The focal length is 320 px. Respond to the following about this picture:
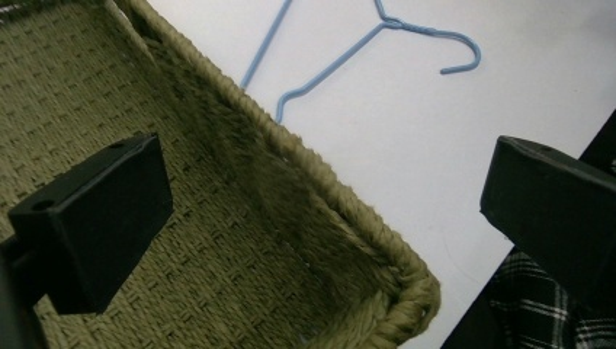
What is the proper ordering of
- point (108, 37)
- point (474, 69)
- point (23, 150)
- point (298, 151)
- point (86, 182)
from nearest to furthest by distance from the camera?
point (86, 182) → point (298, 151) → point (23, 150) → point (108, 37) → point (474, 69)

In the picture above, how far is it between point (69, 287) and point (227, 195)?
0.152m

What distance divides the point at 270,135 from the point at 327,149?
0.149 metres

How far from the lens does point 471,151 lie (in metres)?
0.250

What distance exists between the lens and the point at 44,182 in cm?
20.2

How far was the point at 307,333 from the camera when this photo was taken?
174mm

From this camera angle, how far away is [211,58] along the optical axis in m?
0.274

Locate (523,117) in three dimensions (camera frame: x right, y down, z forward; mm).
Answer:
(189, -50, 274)

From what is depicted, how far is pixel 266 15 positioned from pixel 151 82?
5.21 inches

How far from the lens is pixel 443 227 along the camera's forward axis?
0.707 ft

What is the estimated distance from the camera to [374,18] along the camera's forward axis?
322 millimetres

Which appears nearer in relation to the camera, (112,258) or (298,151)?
(112,258)

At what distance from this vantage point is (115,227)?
0.067m

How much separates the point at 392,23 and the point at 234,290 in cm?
28.9

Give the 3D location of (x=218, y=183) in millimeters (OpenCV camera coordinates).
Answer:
(-61, 6, 213)

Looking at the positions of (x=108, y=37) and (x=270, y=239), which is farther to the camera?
(x=108, y=37)

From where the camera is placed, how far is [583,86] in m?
0.300
